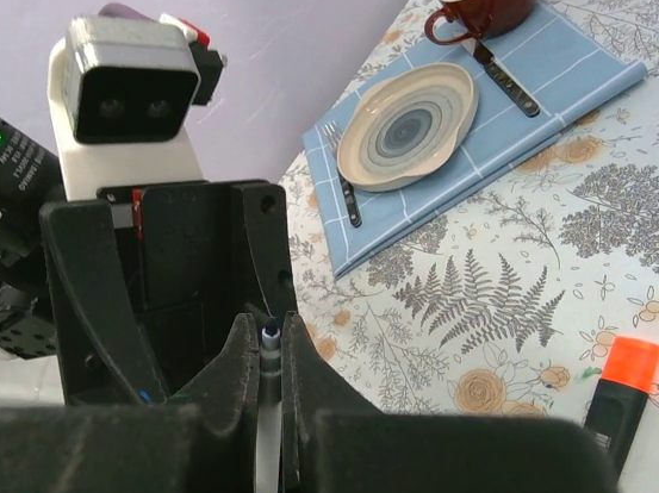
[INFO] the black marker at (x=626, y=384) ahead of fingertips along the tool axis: 53 millimeters
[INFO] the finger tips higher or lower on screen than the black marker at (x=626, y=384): higher
